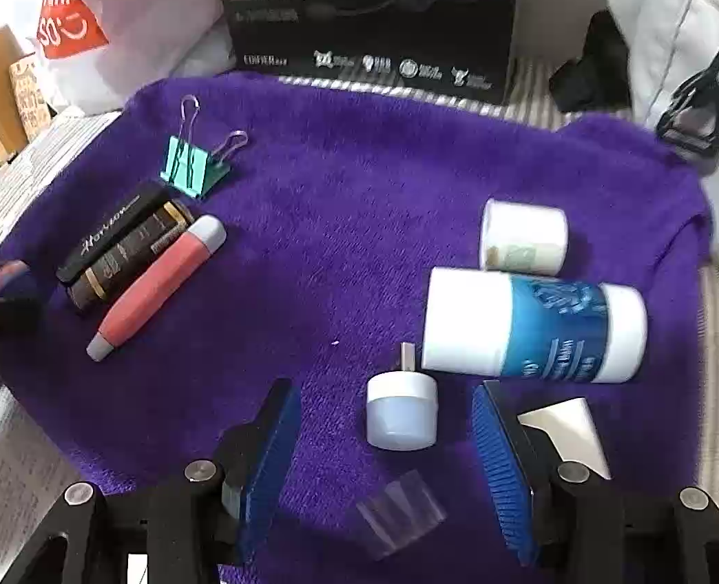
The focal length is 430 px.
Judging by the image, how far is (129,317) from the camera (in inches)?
6.68

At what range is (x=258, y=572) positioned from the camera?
12.0cm

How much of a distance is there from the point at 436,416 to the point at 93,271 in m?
0.179

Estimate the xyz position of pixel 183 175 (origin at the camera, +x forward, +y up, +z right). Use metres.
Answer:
(0.220, 0.065, -0.101)

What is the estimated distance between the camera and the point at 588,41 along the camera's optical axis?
24.6 cm

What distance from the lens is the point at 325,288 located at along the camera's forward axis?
0.587 ft

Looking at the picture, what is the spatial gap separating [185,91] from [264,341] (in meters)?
0.182

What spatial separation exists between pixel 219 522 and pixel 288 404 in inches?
1.60

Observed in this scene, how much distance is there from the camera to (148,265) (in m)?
0.193

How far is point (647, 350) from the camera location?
13.5 centimetres

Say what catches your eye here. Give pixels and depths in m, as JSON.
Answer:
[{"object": "USB plug light", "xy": [402, 409], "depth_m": 0.127}]

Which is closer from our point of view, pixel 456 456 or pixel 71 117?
pixel 456 456

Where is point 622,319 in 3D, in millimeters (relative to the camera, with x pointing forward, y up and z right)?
(118, -10, 85)

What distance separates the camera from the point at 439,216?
0.193 meters

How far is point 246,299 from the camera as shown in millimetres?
180

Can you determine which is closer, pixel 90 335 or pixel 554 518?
pixel 554 518

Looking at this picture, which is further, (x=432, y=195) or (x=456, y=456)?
(x=432, y=195)

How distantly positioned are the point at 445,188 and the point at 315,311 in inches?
3.46
